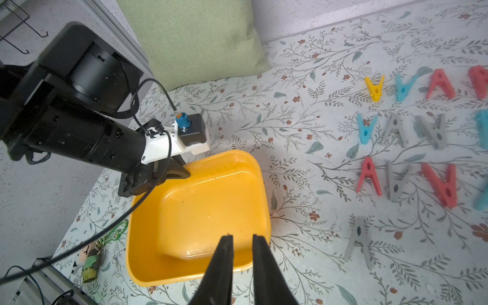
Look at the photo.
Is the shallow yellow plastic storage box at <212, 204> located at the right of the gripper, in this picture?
No
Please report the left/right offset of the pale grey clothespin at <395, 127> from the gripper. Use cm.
Right: 24.4 centimetres
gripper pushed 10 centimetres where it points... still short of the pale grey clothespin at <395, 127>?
Yes
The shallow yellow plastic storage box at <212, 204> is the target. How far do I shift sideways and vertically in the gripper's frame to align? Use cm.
Left: 6.1 centimetres, then down: 15.8 centimetres
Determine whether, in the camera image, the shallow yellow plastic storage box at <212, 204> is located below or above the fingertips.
Above
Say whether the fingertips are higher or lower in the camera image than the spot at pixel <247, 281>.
Higher
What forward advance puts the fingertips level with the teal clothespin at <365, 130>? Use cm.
About 21.3 centimetres
